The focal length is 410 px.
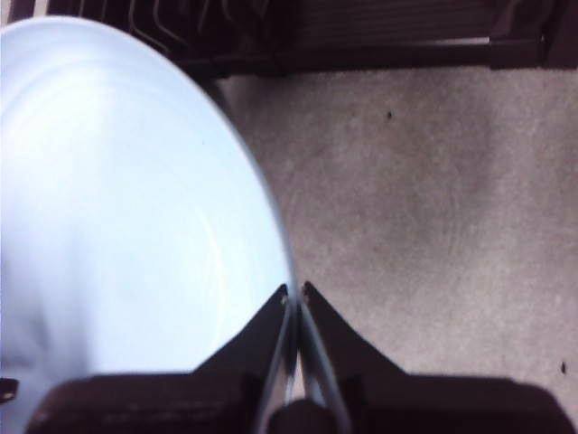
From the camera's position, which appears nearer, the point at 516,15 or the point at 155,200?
the point at 155,200

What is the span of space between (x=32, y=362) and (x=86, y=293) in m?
0.050

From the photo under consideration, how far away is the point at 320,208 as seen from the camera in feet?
0.906

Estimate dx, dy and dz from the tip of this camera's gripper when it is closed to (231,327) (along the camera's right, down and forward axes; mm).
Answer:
(-24, 17, 21)

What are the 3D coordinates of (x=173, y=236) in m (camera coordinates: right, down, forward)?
(-0.049, 0.008, 0.163)

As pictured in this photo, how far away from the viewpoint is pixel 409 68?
25.4cm

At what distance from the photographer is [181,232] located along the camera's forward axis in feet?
0.530

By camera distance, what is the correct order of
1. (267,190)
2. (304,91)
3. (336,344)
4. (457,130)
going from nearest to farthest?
(336,344) → (267,190) → (457,130) → (304,91)

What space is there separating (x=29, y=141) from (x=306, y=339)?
0.523 ft

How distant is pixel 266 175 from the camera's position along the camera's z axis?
11.76 inches

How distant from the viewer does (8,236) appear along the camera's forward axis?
0.644 ft

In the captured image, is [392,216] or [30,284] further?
[392,216]

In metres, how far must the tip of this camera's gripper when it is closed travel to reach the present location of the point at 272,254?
0.016

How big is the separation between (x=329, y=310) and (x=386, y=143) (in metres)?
0.172

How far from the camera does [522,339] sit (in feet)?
0.704

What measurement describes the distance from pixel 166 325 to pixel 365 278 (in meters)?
0.132

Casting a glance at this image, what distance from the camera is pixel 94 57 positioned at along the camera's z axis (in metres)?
0.160

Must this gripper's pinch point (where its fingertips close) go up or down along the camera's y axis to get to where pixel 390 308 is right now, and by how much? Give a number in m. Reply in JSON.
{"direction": "down", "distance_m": 0.031}

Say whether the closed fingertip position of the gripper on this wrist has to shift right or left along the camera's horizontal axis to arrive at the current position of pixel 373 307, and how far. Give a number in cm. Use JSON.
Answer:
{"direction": "right", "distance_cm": 4.8}

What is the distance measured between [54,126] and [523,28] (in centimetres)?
22.6

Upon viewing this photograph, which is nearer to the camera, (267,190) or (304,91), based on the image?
(267,190)

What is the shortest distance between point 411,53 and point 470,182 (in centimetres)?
8.3

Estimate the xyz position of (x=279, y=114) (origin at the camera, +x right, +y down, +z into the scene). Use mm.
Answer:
(-12, -74, 298)

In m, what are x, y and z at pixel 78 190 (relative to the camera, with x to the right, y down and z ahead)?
(-0.095, -0.011, 0.179)

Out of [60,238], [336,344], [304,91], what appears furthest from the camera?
[304,91]

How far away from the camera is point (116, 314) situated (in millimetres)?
181

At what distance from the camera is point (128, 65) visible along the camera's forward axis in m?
0.156
